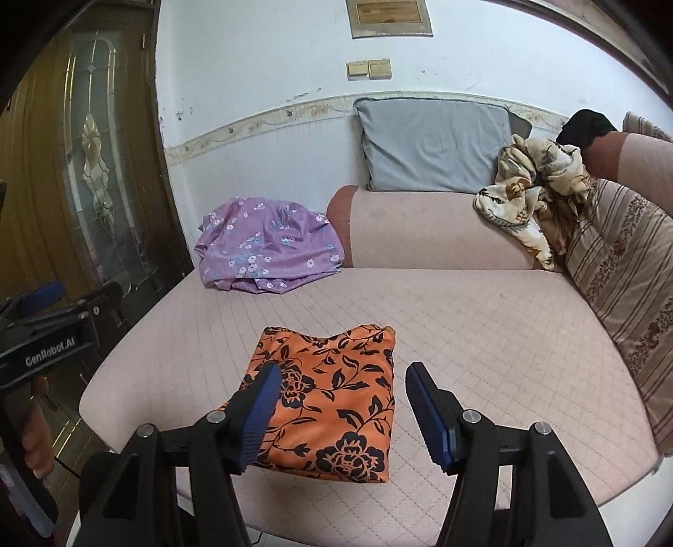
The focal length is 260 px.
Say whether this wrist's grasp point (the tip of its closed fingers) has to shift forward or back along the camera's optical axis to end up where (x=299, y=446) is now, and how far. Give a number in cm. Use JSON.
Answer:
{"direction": "forward", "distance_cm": 14.7}

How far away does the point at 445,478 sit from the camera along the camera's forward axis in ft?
0.84

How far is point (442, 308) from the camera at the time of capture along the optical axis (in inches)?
22.75

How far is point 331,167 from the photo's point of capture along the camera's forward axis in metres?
0.97

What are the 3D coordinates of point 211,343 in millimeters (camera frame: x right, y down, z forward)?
(-299, 109, 540)

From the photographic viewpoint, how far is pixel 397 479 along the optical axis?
0.27 meters

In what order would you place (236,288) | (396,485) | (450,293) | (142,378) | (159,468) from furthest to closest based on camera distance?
(236,288) > (450,293) > (142,378) > (396,485) > (159,468)

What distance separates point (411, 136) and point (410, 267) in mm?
469

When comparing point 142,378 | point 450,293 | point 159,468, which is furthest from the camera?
point 450,293

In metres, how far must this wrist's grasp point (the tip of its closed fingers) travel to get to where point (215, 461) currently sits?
0.08

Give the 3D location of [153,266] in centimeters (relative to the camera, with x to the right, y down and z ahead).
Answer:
(-92.5, -14.7, 102.5)

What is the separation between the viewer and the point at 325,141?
0.92 m

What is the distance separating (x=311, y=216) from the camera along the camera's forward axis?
31.79 inches

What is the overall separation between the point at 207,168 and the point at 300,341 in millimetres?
1117

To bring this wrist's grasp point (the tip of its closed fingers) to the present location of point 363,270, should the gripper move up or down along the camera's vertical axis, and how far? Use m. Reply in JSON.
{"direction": "up", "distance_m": 0.115}

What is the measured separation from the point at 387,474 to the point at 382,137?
0.94 metres

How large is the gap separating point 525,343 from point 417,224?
477 millimetres

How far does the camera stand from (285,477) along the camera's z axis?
11.08 inches

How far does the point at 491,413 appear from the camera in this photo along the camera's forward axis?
32.6 centimetres

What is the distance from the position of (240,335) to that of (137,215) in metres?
0.92

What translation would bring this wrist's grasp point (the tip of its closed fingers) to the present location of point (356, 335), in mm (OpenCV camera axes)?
(26, 33, 319)

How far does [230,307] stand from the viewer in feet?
2.17

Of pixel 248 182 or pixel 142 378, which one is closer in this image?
pixel 142 378

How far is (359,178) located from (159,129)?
1065 millimetres

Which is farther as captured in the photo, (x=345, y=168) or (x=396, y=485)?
(x=345, y=168)

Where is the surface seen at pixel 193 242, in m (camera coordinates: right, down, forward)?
(-0.817, -0.298, 1.244)

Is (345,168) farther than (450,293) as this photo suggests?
Yes
